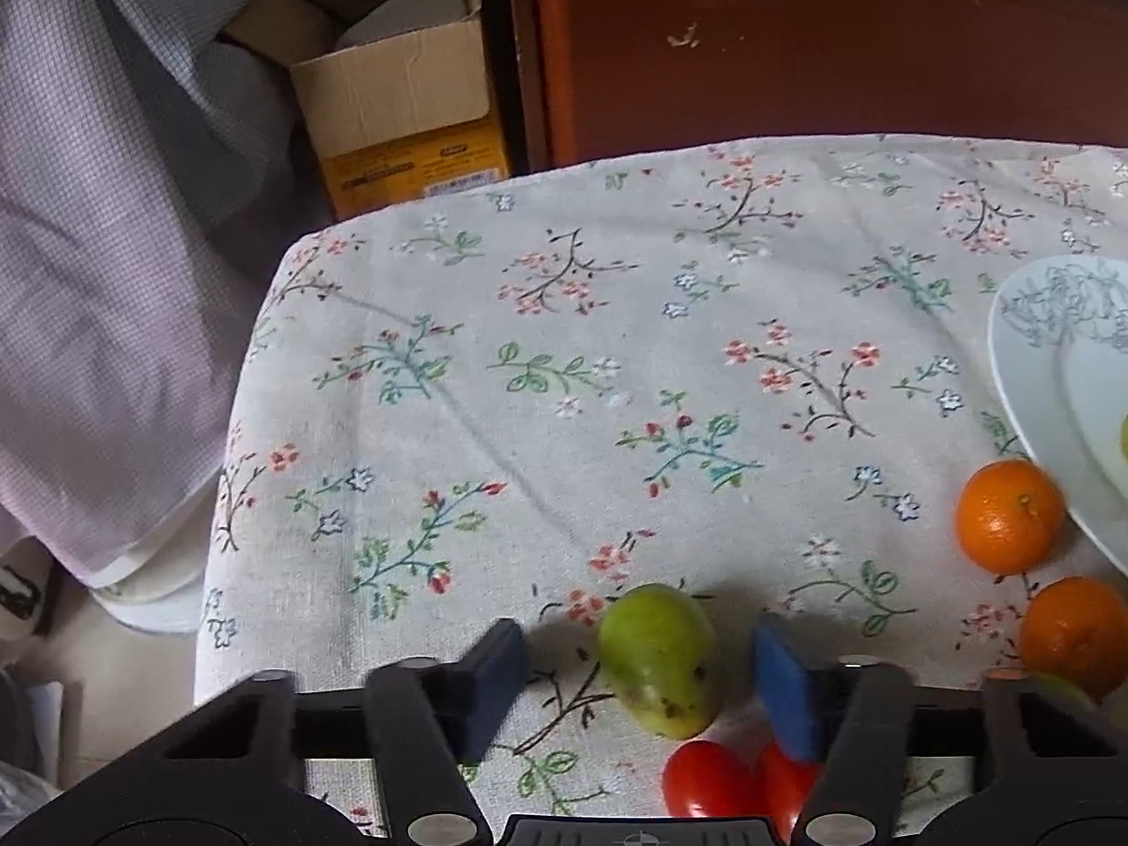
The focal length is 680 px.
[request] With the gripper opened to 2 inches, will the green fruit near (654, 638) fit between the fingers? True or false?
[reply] True.
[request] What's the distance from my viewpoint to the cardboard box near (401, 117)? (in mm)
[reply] 371 millimeters.
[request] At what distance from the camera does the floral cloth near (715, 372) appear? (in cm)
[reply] 22.8 centimeters.
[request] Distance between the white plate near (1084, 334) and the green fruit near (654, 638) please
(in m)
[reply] 0.220 meters.
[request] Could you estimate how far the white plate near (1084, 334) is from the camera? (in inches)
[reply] 9.2 inches.
